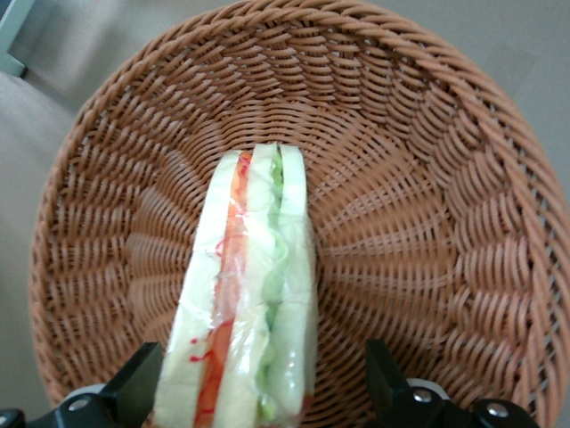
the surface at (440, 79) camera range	15.9 centimetres.
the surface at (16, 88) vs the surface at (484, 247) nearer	The surface at (484, 247).
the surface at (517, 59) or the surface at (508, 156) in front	The surface at (508, 156).
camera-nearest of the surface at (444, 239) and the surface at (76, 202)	The surface at (444, 239).
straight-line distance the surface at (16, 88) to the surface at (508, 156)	40.1 centimetres.
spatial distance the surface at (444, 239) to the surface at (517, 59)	11.7 centimetres.
